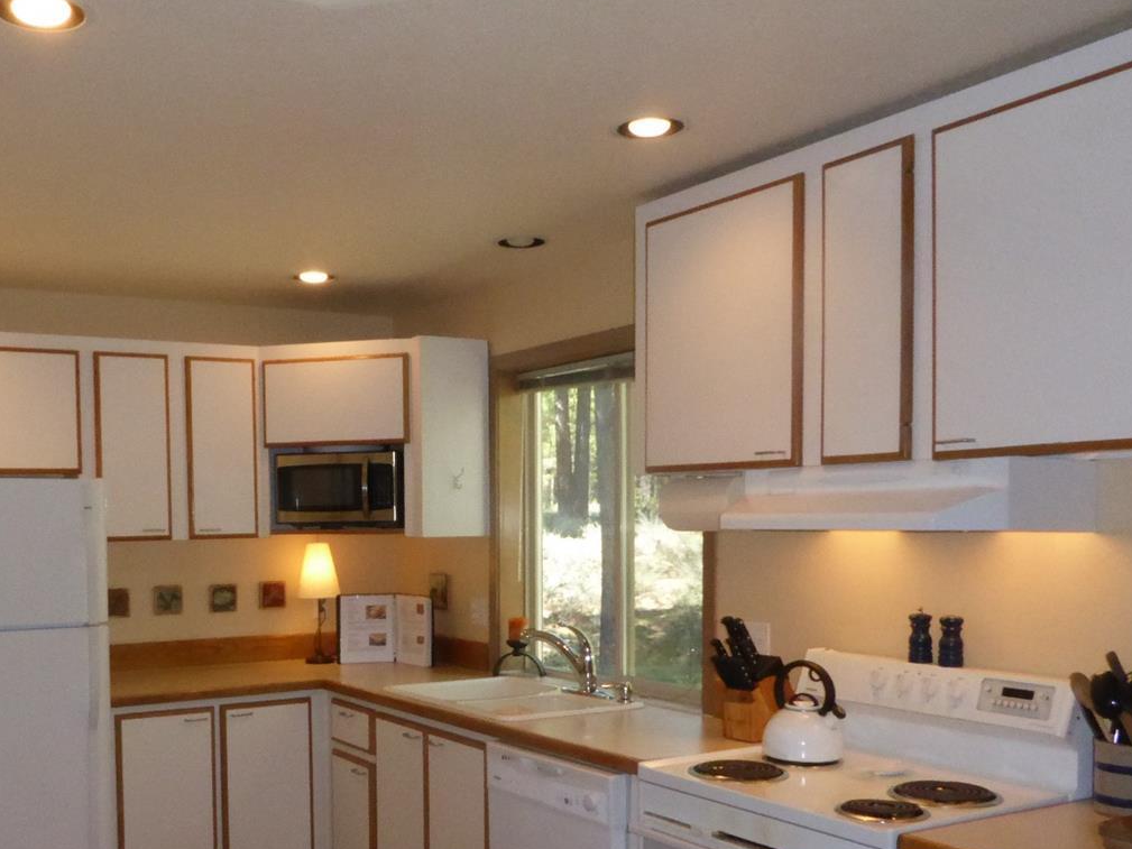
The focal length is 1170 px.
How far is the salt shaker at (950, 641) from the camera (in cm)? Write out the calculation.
Edge pixels: (951, 615), (950, 667)
True span ≈ 12.5 cm
Span in the image = √((951 − 950)² + (667 − 615)²) = 52 px
Distance from the camera = focal length × true span ÷ span in the image = 1170 × 12.5 ÷ 52 = 281.2 cm
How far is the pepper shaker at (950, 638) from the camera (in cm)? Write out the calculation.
Edge pixels: (951, 615), (951, 667)
True span ≈ 12.5 cm
Span in the image = 667 − 615 = 52 px
Distance from the camera = focal length × true span ÷ span in the image = 1170 × 12.5 ÷ 52 = 281.2 cm
